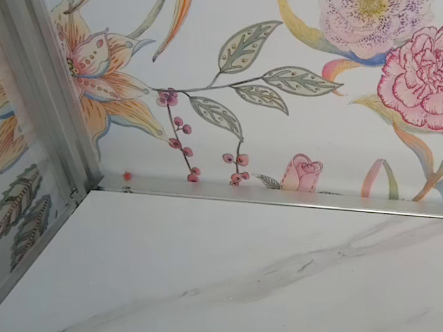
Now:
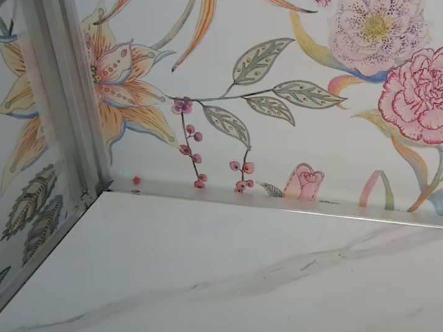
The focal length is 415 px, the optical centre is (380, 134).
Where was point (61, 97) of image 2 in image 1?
[37, 93]
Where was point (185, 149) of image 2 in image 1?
[175, 142]
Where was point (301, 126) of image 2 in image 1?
[295, 115]
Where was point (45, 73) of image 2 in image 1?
[17, 69]
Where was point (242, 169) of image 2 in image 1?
[236, 161]
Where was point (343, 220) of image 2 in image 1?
[344, 213]
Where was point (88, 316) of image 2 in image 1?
[72, 330]
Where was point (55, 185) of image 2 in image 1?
[41, 186]
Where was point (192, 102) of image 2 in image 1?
[178, 94]
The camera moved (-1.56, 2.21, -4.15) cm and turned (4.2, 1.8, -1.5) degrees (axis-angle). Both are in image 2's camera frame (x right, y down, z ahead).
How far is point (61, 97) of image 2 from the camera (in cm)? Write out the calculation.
Same point in image 1: (37, 93)
Lens distortion: small
Without the rotation = (37, 93) rotated by (-4.2, -1.8, 1.5) degrees = (17, 114)
Shift in x = 17 - 61 = -44 px
Pixels from centre = 17 - 380 = -363 px
Depth = (focal length × move right - pixels from centre × move ahead) / shift = (415 × (-1.56) - (-363) × (-4.15)) / (-44) = (-647.4 - 1506.45) / (-44) = -2153.85 / (-44) = 49.0 cm
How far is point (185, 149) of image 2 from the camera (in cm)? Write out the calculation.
Same point in image 1: (175, 142)
Lens distortion: small
Without the rotation = (175, 142) rotated by (-4.2, -1.8, 1.5) degrees = (157, 167)
Shift in x = 157 - 185 = -28 px
Pixels from centre = 157 - 380 = -223 px
Depth = (focal length × move right - pixels from centre × move ahead) / shift = (415 × (-1.56) - (-223) × (-4.15)) / (-28) = (-647.4 - 925.45) / (-28) = -1572.85 / (-28) = 56.2 cm
